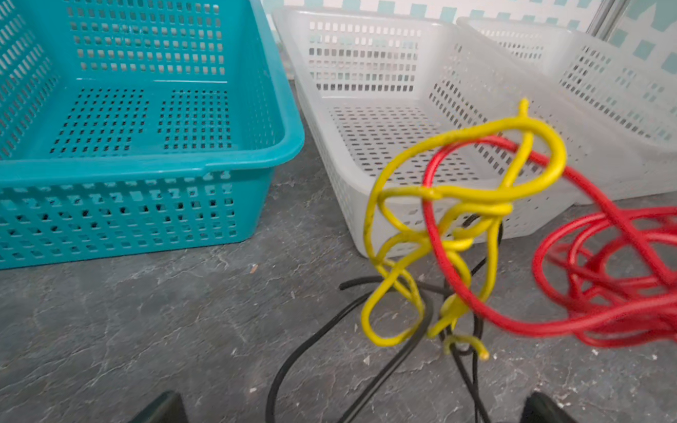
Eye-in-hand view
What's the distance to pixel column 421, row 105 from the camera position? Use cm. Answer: 51.8 cm
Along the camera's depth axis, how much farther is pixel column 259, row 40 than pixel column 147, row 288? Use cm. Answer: 9.6 cm
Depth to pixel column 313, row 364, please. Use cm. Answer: 23.2 cm
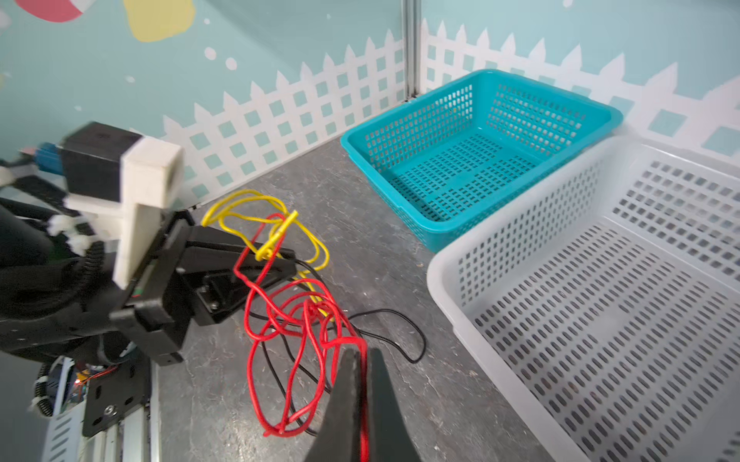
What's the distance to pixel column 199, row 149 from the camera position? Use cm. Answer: 57.1 cm
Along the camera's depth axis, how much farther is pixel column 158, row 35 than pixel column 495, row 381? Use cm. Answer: 25.1 cm
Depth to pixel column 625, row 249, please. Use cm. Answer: 34.2 cm
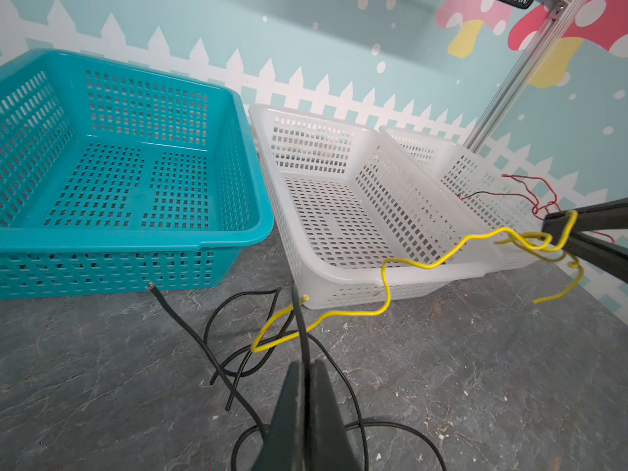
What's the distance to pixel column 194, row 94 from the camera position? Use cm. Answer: 41.7 cm
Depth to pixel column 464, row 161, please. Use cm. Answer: 64.5 cm
